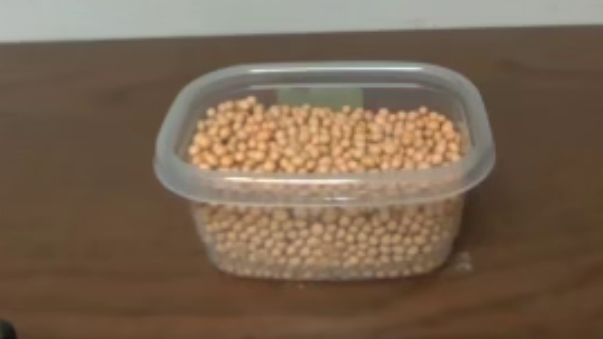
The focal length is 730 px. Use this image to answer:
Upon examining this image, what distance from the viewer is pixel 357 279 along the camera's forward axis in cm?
36.7

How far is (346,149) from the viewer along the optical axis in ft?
1.210

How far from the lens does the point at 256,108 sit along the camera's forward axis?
397 millimetres

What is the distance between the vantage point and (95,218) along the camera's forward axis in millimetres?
425

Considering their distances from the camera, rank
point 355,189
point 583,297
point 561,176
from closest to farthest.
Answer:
1. point 355,189
2. point 583,297
3. point 561,176

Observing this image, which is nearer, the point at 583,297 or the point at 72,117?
the point at 583,297

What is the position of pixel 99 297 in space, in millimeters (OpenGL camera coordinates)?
(-97, -61, -371)

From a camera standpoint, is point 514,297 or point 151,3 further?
point 151,3

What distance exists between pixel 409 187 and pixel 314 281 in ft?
0.266

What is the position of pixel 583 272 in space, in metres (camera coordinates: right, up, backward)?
(0.143, -0.052, -0.359)

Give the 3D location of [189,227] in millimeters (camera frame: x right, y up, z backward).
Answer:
(-60, -31, -412)

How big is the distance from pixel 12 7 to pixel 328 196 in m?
0.430

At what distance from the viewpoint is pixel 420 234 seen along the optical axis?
34.0 cm

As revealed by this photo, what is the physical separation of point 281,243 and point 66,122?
0.240 metres

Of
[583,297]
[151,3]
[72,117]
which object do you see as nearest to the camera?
[583,297]

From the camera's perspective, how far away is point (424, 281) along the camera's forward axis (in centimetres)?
36.3

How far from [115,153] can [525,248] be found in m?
0.264

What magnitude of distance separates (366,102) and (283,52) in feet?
0.679

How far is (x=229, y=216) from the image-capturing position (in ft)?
1.114

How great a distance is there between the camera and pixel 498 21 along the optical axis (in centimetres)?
61.1

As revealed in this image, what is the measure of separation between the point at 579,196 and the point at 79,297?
27.5cm

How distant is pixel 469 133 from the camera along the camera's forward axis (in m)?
0.351
